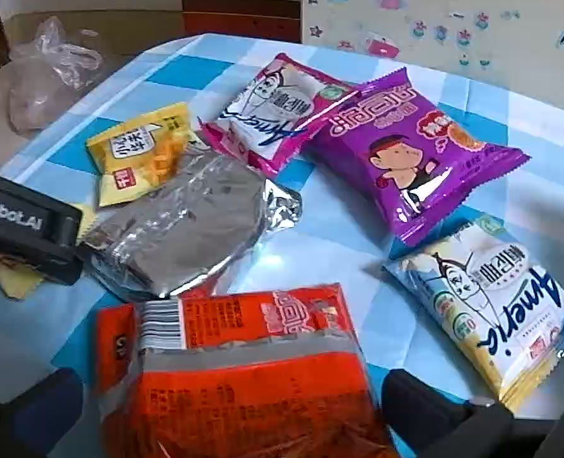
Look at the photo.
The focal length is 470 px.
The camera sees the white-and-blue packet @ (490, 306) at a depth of 18 cm.
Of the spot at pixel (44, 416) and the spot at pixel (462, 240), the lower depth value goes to the spot at pixel (44, 416).
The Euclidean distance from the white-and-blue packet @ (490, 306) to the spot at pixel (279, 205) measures 10 cm.
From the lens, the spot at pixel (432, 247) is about 19 cm away.
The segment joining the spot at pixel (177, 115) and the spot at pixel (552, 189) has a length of 24 cm.
